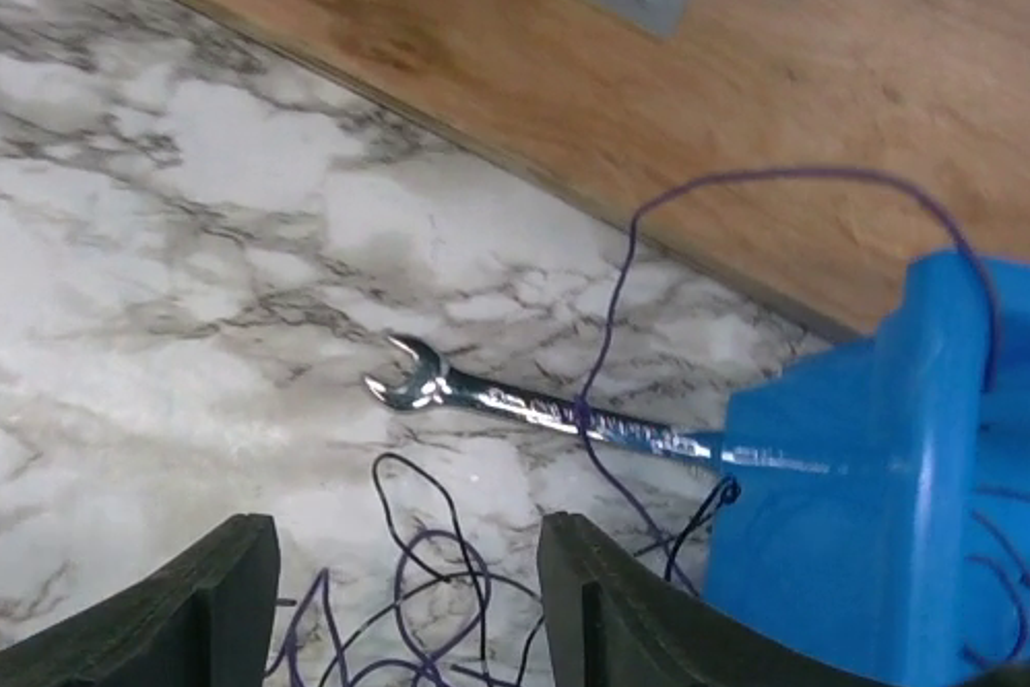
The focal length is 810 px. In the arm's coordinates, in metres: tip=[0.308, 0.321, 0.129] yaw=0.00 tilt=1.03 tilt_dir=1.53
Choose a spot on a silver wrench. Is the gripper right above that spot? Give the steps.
Silver wrench: pixel (438, 382)
Where the gripper would land: (399, 545)
Offset right in the image ≈ 0.013 m
Offset up in the image ≈ 0.051 m
Image right, in the arm's axes = (cos(yaw), sin(yaw)) = (cos(0.00), sin(0.00)) = (1.000, 0.000)
Image up, in the arm's axes = (-sin(yaw), cos(yaw)) = (0.000, 1.000)
Move = offset right * image right + offset up * image up = 0.013 * (1.000, 0.000) + 0.051 * (0.000, 1.000) = (0.013, 0.051) m
Goal = tip + move = (0.308, 0.321) + (0.013, 0.051) = (0.321, 0.372) m
Distance to move = sqrt(0.013^2 + 0.051^2) = 0.053 m
Lined up (within 0.02 m)? 0.053 >= 0.02, so no
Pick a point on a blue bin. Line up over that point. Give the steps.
Blue bin: pixel (882, 533)
Where the gripper would land: (399, 545)
Offset right in the image ≈ 0.094 m
Offset up in the image ≈ -0.001 m
Image right, in the arm's axes = (cos(yaw), sin(yaw)) = (cos(0.00), sin(0.00)) = (1.000, 0.000)
Image up, in the arm's axes = (-sin(yaw), cos(yaw)) = (0.000, 1.000)
Move = offset right * image right + offset up * image up = 0.094 * (1.000, 0.000) + (-0.001) * (0.000, 1.000) = (0.094, -0.001) m
Goal = tip + move = (0.308, 0.321) + (0.094, -0.001) = (0.402, 0.320) m
Distance to move = sqrt(0.094^2 + (-0.001)^2) = 0.094 m
Lined up before moving (within 0.02 m)? 0.094 >= 0.02, so no
